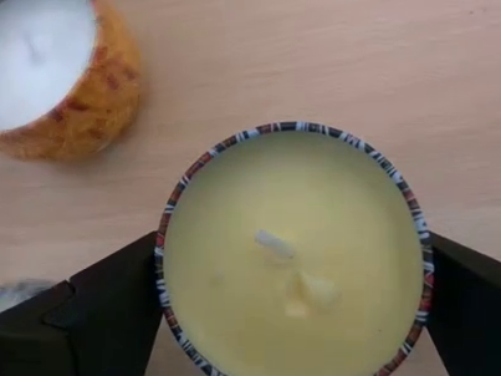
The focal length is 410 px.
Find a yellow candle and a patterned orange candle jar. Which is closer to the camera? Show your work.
Yellow candle: pixel (296, 262), depth ≈ 8.5 cm
Patterned orange candle jar: pixel (39, 56), depth ≈ 11.8 cm
Comparison: 8.5 < 11.8
Closer: yellow candle
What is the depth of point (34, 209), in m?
0.139
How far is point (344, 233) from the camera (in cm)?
8.4
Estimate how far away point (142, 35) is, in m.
0.151
